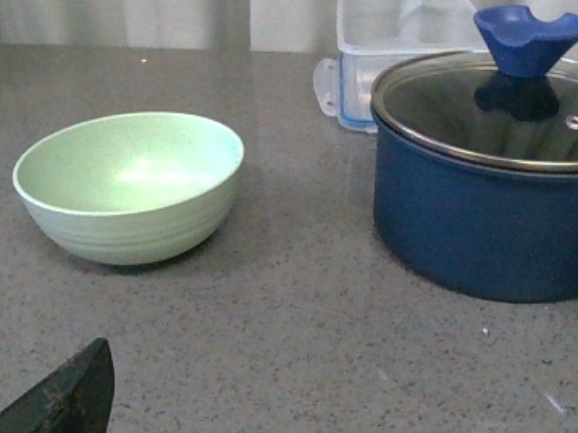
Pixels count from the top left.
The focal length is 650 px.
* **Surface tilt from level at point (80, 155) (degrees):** 73°
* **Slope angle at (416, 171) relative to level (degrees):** 85°
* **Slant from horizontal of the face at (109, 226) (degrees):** 82°
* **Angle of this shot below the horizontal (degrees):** 31°
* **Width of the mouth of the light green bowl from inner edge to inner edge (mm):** 118 millimetres
